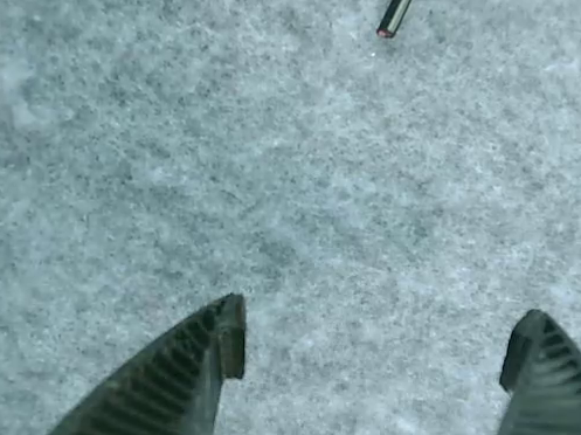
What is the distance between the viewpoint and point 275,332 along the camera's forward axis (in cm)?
16.0

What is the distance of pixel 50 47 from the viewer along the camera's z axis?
0.527 ft

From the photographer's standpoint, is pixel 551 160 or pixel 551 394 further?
pixel 551 160

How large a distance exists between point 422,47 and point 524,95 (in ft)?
0.113

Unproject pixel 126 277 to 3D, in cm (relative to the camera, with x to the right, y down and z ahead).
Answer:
(-4.9, 1.8, 15.9)

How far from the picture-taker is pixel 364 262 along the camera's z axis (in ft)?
0.524

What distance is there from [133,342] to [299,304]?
5.1 cm

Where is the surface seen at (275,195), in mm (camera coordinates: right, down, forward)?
(-5, -7, 160)

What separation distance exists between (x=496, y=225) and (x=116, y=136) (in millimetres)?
118

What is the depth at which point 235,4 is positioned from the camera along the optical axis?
6.34 inches

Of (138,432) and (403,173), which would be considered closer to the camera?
(138,432)

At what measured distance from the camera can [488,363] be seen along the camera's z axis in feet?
0.525

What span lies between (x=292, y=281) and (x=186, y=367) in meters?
0.062

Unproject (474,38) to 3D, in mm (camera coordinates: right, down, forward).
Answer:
(56, -55, 161)

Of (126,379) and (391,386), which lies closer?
(126,379)

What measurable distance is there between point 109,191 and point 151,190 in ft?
0.041

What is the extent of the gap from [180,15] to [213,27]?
1.1 centimetres

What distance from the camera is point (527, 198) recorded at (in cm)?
16.1

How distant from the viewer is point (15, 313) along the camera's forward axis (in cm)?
15.9

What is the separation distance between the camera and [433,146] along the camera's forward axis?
16.0 cm

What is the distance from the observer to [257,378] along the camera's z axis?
16.0 cm
